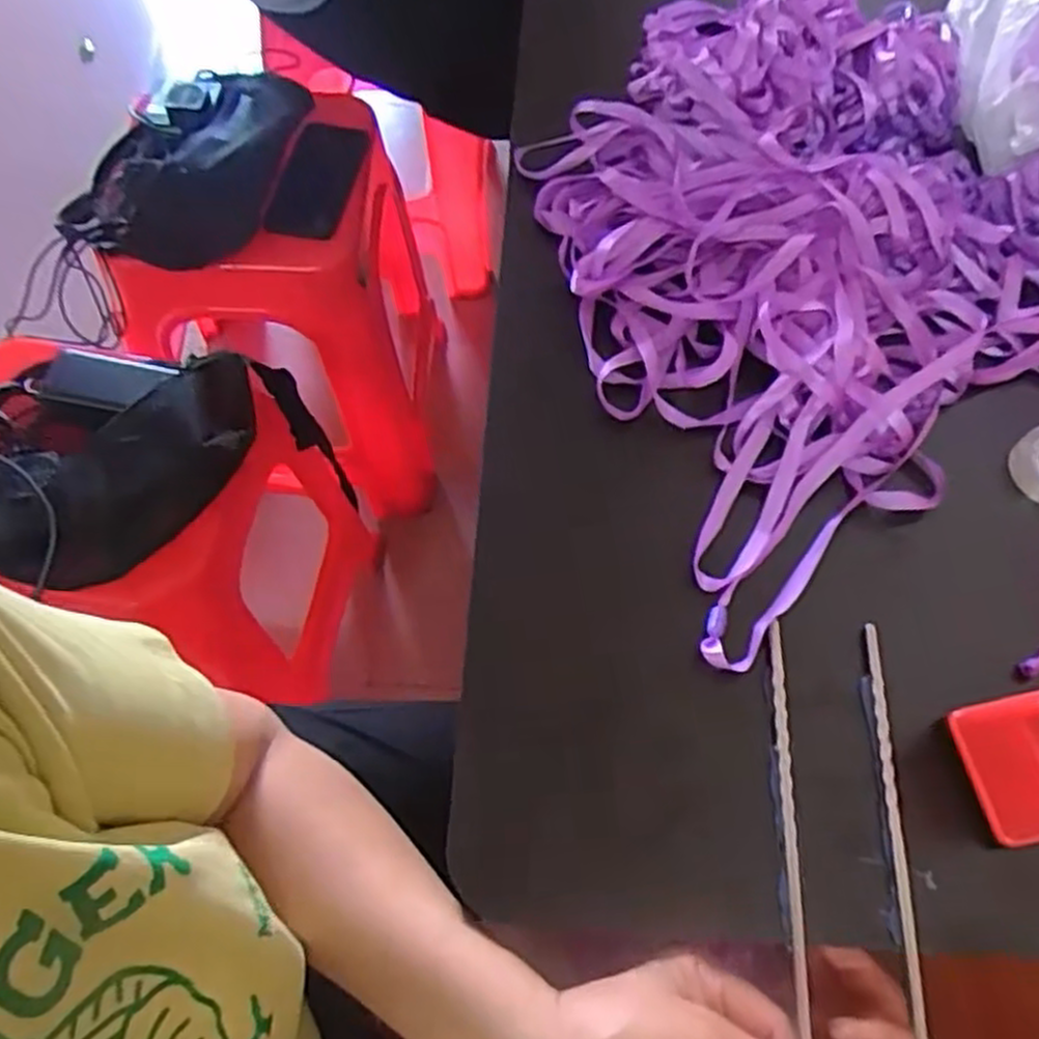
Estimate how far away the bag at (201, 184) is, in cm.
89.2
